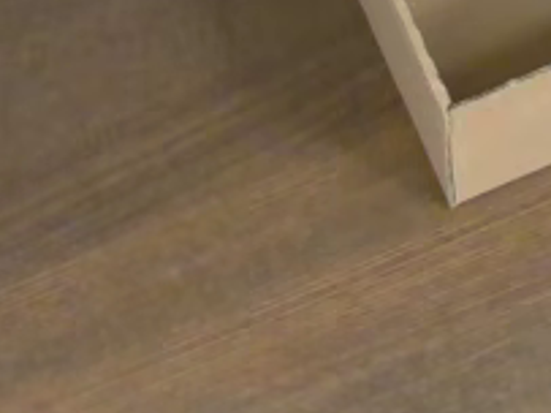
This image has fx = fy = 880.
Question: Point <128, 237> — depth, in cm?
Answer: 38.5 cm

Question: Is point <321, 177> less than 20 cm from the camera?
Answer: no

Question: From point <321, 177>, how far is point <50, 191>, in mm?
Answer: 117 mm

